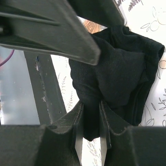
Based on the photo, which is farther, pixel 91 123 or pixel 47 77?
pixel 47 77

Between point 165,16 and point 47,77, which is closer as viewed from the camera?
point 165,16

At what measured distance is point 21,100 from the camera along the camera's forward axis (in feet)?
1.41

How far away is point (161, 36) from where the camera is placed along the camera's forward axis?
12.4 centimetres

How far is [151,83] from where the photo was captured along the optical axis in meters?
0.13

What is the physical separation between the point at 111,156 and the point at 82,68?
77 millimetres

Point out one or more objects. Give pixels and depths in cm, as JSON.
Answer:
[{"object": "underwear", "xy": [121, 66], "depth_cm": 11.4}]

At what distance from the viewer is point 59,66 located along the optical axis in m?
0.26

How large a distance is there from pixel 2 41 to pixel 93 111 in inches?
3.63

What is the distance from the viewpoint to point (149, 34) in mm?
132

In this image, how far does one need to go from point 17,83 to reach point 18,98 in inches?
1.80

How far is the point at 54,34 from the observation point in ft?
0.31

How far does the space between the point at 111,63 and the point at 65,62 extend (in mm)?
144

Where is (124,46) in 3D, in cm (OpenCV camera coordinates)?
(4.1, -3.6, 13.2)

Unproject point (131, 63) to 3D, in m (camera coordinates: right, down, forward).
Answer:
(0.042, -0.017, 0.116)

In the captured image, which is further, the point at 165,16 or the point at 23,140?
the point at 165,16

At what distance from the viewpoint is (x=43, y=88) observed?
313 mm

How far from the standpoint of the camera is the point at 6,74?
0.55 meters
